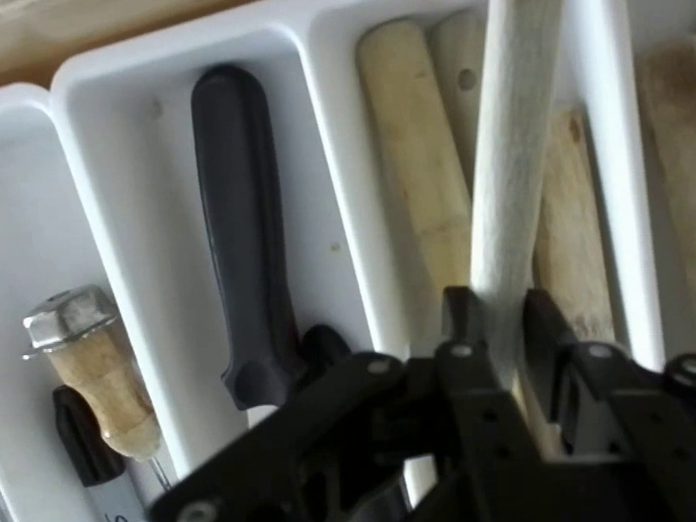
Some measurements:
3D dist the spatula at (517, 156) to the white divider at (355, 207)	0.074 m
viewer distance to the white divider at (355, 207)	0.203 m
line length the surface at (52, 337) to the surface at (226, 191)	0.100 m
range to the spatula at (517, 156)	0.141 m
